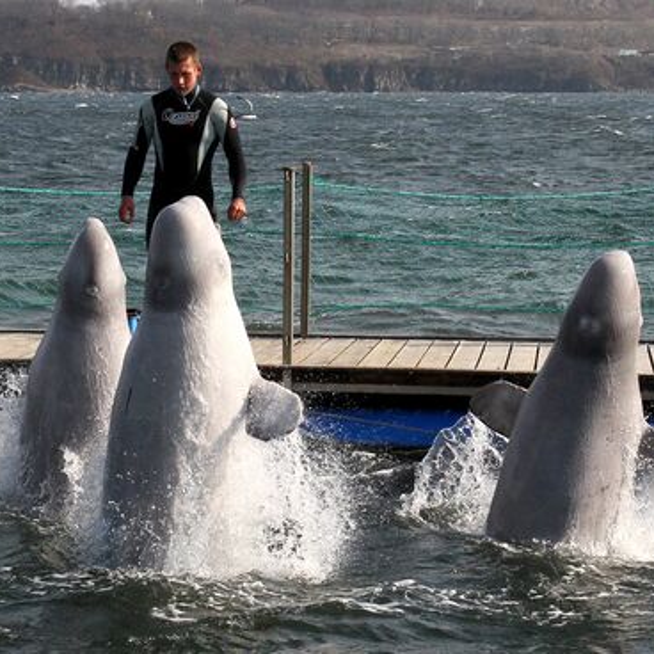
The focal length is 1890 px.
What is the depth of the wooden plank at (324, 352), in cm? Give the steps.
Endpoints: (297, 344), (352, 344)
Real span ≈ 40.0 cm
Apparent span = 352 − 297 = 55 px
Depth = focal length × real span / apparent span = 1890 × 40.0 / 55 = 1374.5 cm
